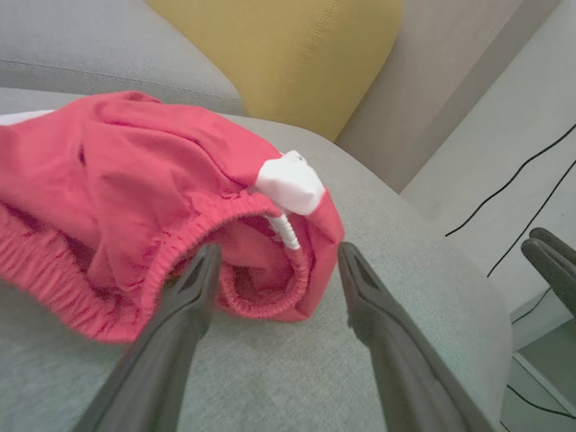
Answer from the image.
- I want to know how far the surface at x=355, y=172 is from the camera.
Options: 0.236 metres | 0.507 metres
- 0.507 metres
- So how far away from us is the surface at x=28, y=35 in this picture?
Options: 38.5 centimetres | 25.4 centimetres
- 38.5 centimetres
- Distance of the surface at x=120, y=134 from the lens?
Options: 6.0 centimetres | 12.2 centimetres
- 12.2 centimetres
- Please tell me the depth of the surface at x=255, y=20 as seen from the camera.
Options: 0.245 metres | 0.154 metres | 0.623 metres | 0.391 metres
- 0.623 metres
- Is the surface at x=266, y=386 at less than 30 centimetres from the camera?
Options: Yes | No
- Yes
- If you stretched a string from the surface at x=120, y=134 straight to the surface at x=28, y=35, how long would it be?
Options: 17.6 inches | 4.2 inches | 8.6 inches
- 17.6 inches
